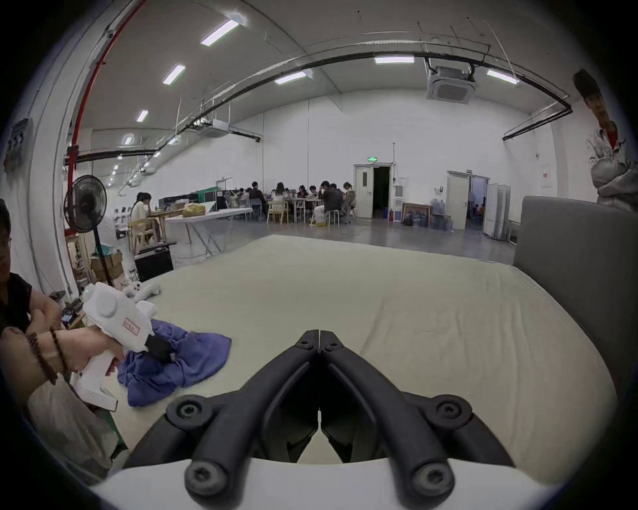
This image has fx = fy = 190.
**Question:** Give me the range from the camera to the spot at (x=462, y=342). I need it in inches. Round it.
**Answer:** 15 inches

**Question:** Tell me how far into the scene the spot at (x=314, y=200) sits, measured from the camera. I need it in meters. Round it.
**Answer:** 5.02 meters

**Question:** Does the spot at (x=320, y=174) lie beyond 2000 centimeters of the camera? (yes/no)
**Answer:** No

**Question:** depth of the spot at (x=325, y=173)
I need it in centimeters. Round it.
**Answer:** 727 centimeters

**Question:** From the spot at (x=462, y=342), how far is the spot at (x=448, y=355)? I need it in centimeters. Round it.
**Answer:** 8 centimeters

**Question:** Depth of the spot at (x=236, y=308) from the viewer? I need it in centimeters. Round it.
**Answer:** 56 centimeters

